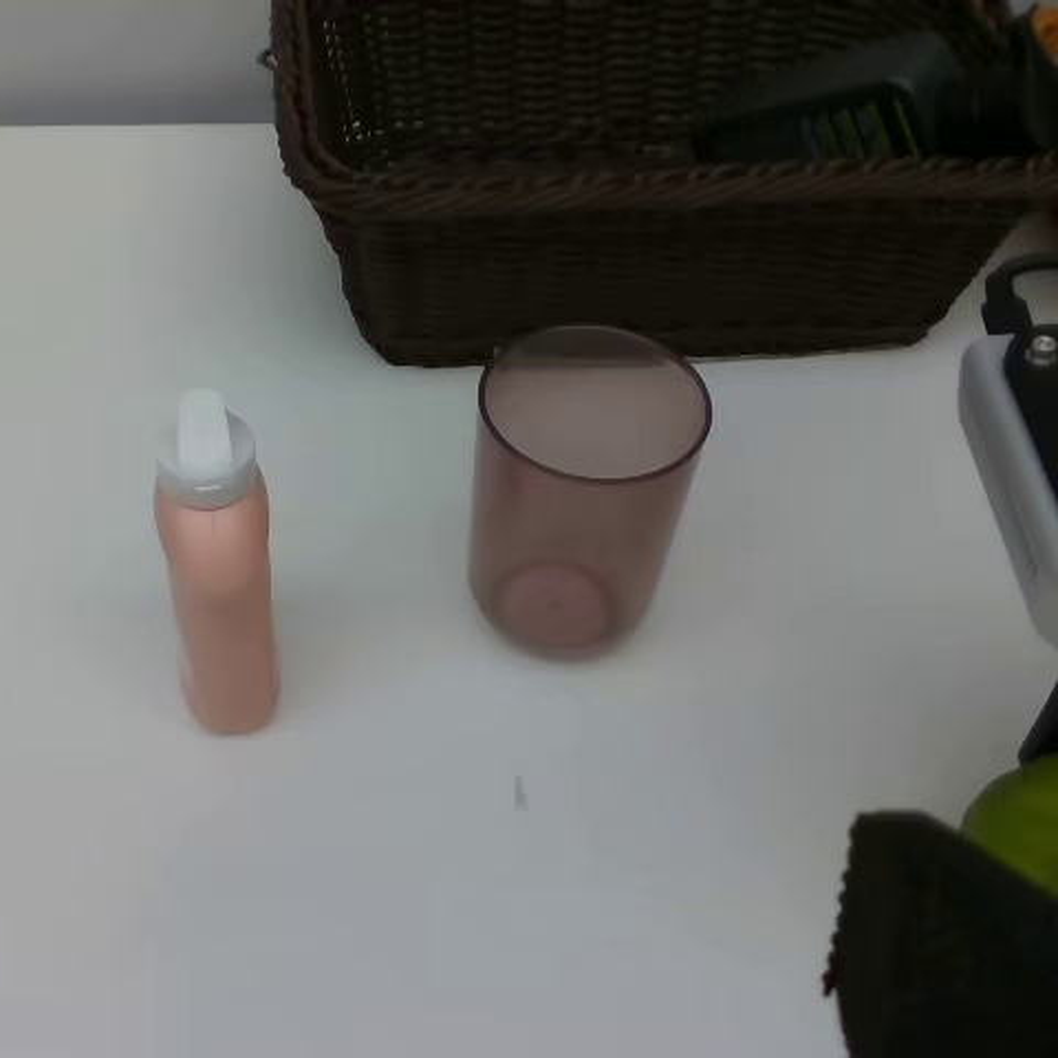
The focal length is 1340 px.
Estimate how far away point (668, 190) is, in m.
0.463
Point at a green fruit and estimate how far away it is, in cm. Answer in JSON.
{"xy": [1010, 803], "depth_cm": 34.3}
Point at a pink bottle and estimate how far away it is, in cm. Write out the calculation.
Location: (212, 501)
Endpoints: (168, 564), (267, 559)
Apparent size = sqrt((267 - 168)**2 + (564 - 559)**2) = 99 px
Actual size ~ 2.9 cm
Distance from the camera = focal length * actual size / apparent size = 1340 * 2.9 / 99 = 39.3 cm
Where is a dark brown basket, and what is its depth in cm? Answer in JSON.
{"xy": [477, 148], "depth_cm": 64.6}
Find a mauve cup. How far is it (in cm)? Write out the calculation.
Location: (596, 417)
Endpoints: (515, 639), (619, 332)
Apparent size = sqrt((619 - 515)**2 + (639 - 332)**2) = 324 px
Actual size ~ 10.7 cm
Distance from the camera = focal length * actual size / apparent size = 1340 * 10.7 / 324 = 44.3 cm
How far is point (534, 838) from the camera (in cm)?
41.6
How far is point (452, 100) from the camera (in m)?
0.634
